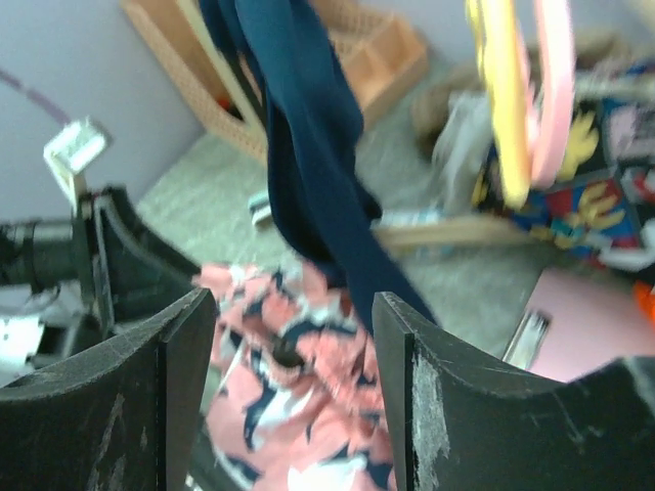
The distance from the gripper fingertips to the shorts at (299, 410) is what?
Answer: The shorts at (299, 410) is located 363 mm from the end effector's fingertips.
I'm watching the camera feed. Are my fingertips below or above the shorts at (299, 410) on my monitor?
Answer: The fingertips appear above the shorts at (299, 410) in the picture.
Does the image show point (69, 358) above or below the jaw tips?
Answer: In the image, point (69, 358) is below the jaw tips.
